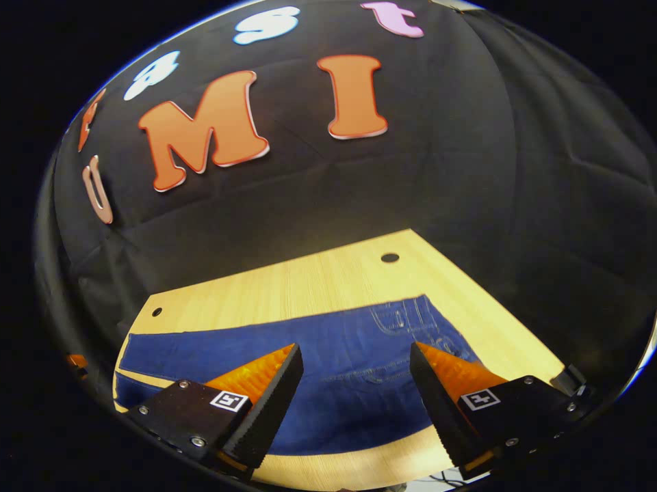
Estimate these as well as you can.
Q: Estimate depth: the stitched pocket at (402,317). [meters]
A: 0.39 meters
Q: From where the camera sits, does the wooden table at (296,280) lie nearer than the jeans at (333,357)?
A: no
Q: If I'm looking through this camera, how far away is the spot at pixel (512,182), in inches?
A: 22 inches
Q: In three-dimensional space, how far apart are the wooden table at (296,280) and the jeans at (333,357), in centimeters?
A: 31 centimeters
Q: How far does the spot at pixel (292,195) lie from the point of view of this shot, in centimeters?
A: 58 centimeters
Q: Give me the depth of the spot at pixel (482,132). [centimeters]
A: 52 centimeters
